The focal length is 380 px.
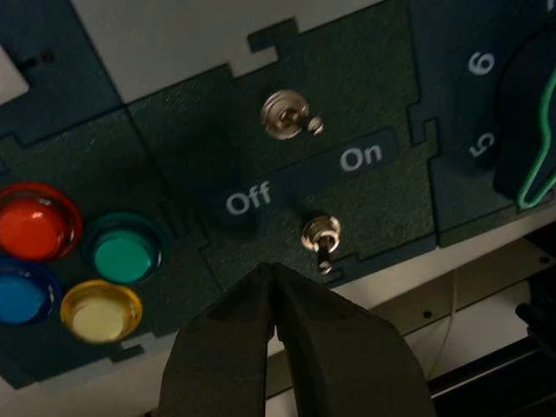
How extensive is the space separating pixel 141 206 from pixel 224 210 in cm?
3.2

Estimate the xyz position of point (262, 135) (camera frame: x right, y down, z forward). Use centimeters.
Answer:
(-0.6, -2.7, 13.8)

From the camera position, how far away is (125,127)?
12.5 centimetres

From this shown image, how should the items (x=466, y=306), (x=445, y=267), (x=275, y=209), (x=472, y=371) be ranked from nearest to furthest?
(x=275, y=209) < (x=445, y=267) < (x=472, y=371) < (x=466, y=306)

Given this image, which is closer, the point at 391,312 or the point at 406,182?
the point at 406,182

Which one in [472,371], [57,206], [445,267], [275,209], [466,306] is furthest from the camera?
[466,306]

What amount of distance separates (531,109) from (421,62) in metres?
0.040

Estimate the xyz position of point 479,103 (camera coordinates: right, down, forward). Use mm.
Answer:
(77, -40, 150)

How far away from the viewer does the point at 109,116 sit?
0.403 ft

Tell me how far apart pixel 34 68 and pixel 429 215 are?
6.35 inches

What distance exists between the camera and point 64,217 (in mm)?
131

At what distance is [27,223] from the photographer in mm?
125

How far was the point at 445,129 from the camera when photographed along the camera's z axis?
5.99 inches

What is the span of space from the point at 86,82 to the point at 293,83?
6.9 centimetres

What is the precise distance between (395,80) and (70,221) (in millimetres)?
129

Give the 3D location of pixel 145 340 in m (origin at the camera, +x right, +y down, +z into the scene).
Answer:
(-0.062, 0.062, 0.172)

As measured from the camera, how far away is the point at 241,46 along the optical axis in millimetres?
122

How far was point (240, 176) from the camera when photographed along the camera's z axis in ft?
0.470

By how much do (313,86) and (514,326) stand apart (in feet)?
1.283

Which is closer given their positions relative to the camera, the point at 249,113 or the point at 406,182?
the point at 249,113

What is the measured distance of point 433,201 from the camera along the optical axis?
6.58 inches

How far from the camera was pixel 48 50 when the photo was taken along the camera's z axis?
110 mm
